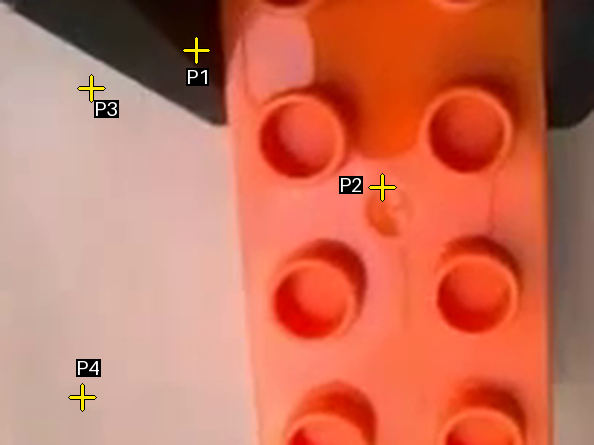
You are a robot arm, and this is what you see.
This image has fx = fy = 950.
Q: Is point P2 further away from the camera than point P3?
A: no
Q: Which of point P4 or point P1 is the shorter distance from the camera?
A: point P1
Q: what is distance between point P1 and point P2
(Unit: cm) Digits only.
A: 2.2
